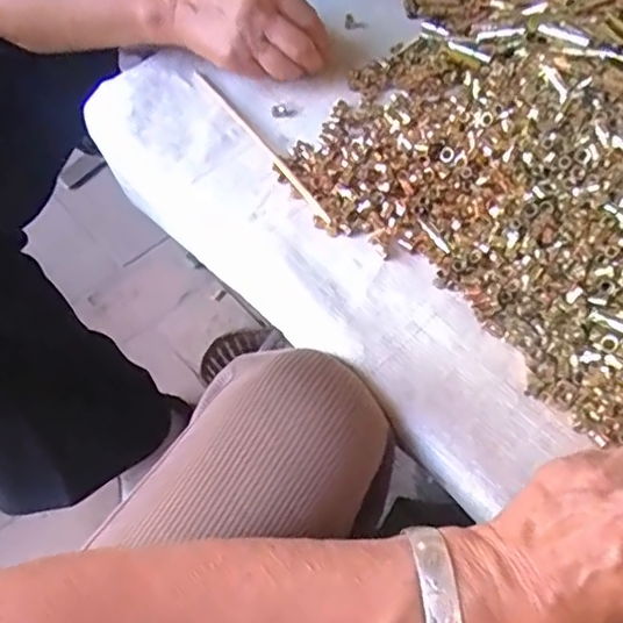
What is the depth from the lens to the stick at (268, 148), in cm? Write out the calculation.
Opposite edges: (196, 71), (330, 223)
True size across the line of sight ≈ 16.1 cm
Size in pixels = √((330 - 196)² + (223 - 71)²) = 203 px
Focal length ≈ 650 px
Depth = focal length · true size / size in pixels = 650 · 16.1 / 203 = 51.6 cm
